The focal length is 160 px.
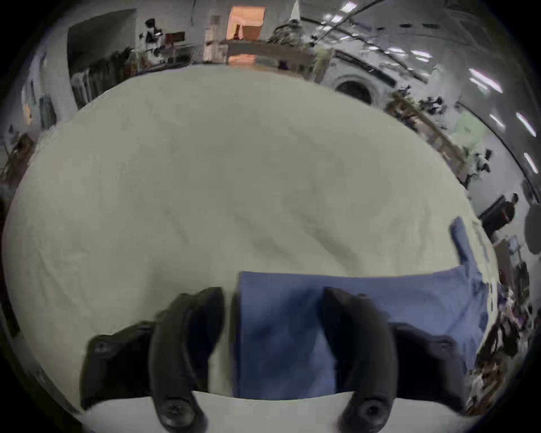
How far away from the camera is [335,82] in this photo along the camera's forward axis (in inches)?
35.87

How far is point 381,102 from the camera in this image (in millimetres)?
920

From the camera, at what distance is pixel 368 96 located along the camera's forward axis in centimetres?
93.3
